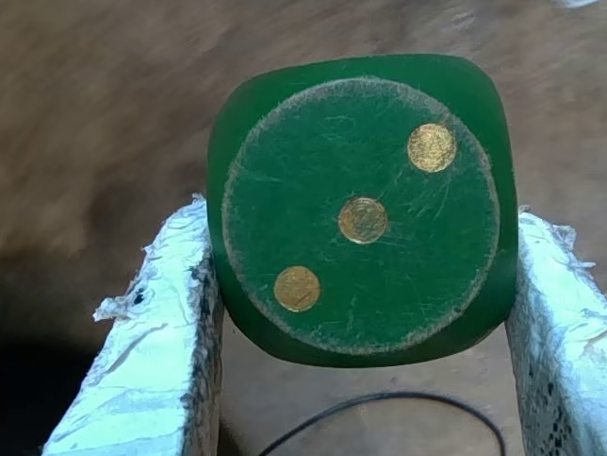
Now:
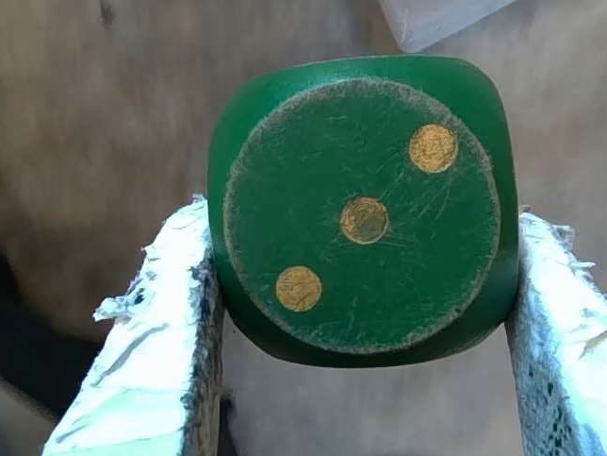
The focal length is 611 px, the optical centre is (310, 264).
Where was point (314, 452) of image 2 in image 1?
[334, 381]
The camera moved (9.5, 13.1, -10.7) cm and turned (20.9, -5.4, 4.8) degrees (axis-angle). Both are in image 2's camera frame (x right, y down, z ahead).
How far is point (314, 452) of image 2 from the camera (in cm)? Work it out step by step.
Same point in image 1: (334, 381)
Lens distortion: small
Without the rotation = (334, 381) rotated by (-20.9, 5.4, -4.8) degrees = (423, 639)
Shift in y = 639 − 452 = 187 px
Pixels from centre = 639 − 264 = 375 px
Depth = (focal length × move down − pixels from centre × move ahead) ÷ shift = (611 × 13.1 − 375 × (-10.7)) ÷ 187 = (8004.1 − (-4012.5)) ÷ 187 = 12016.6 ÷ 187 = 64.3 cm
